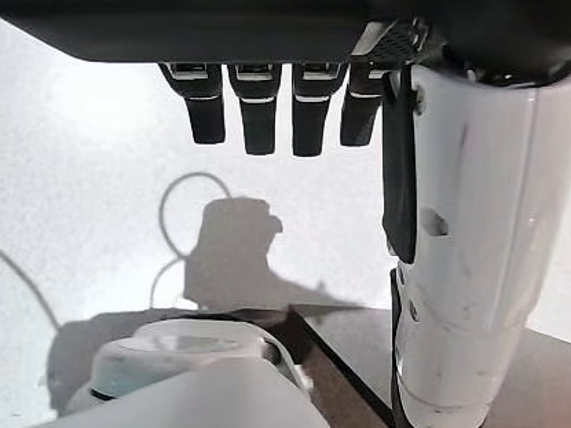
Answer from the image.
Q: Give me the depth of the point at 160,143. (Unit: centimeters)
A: The camera is separated from the point at 160,143 by 57 centimeters.
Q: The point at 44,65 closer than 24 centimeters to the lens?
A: no
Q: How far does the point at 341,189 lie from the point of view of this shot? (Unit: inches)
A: The z-distance from the camera to the point at 341,189 is 24 inches.
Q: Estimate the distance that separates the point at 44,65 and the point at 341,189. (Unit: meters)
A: The real-world distance between the point at 44,65 and the point at 341,189 is approximately 0.42 meters.
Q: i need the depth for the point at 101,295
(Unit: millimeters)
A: The distance from the camera to the point at 101,295 is 523 millimeters.
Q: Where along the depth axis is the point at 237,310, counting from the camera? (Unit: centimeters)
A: From the lens, the point at 237,310 is about 55 centimeters away.
